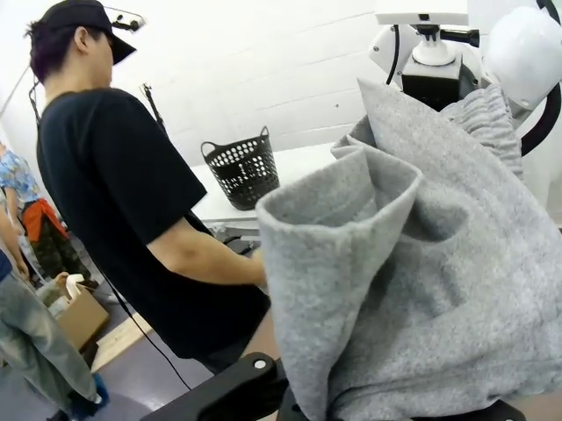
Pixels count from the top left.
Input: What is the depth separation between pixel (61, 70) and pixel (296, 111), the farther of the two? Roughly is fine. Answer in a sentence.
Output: Depth difference is 1.3 m.
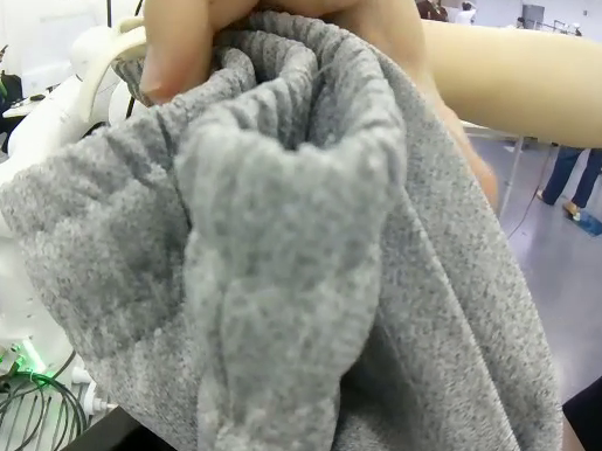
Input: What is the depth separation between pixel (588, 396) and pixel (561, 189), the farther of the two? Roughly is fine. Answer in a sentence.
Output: Depth difference is 2.4 m.
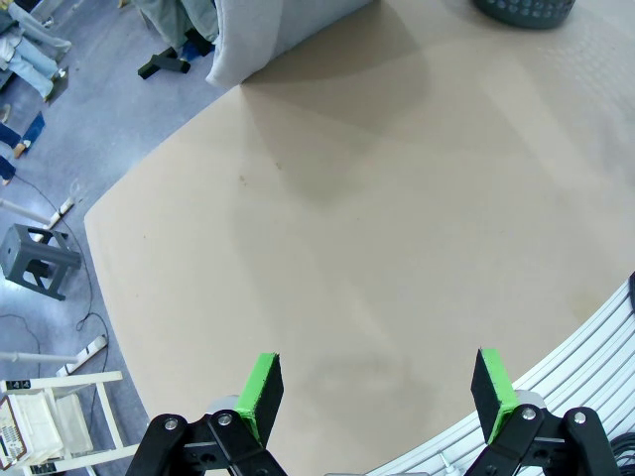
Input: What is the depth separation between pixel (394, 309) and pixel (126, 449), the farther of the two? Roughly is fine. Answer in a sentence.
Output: Depth difference is 0.8 m.
